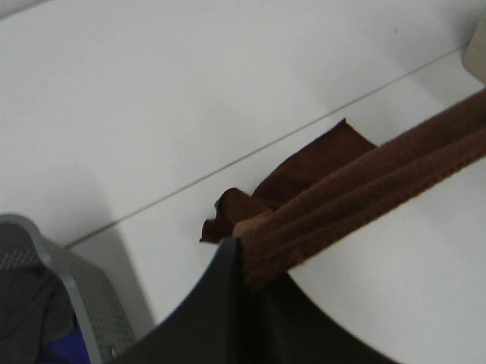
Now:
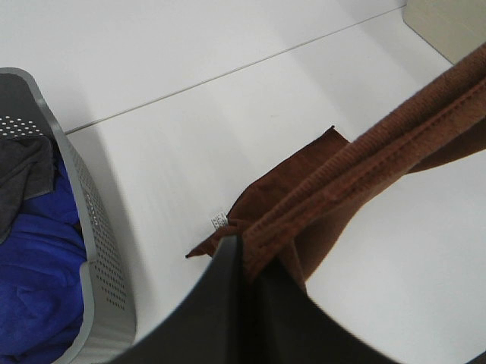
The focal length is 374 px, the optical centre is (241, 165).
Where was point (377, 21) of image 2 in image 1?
[431, 69]
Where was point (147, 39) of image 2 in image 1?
[167, 112]
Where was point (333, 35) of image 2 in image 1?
[380, 91]
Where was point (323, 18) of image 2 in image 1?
[366, 70]
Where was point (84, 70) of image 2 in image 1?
[101, 156]
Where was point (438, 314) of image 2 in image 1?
out of view
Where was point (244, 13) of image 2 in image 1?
[273, 71]
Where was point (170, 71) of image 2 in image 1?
[195, 151]
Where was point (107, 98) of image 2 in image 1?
[127, 190]
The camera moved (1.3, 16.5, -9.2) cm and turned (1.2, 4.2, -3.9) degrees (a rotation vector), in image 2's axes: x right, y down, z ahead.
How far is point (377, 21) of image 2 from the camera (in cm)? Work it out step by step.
In image 1: (431, 69)
Lens distortion: small
Without the rotation = (431, 69) rotated by (-1.2, -4.2, 3.9) degrees = (402, 92)
Disparity in y = 92 − 21 = 71 px
Pixels from centre = 92 − 165 = -73 px
Depth = (focal length × move down − pixels from centre × move ahead) / disparity = (374 × 16.5 − (-73) × (-9.2)) / 71 = (6171 − 671.6) / 71 = 5499.4 / 71 = 77.5 cm
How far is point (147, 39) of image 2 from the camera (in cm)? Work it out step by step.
In image 1: (167, 112)
Lens distortion: small
Without the rotation = (167, 112) rotated by (-1.2, -4.2, 3.9) degrees = (142, 113)
Disparity in y = 113 − 39 = 74 px
Pixels from centre = 113 − 165 = -52 px
Depth = (focal length × move down − pixels from centre × move ahead) / disparity = (374 × 16.5 − (-52) × (-9.2)) / 74 = (6171 − 478.4) / 74 = 5692.6 / 74 = 76.9 cm
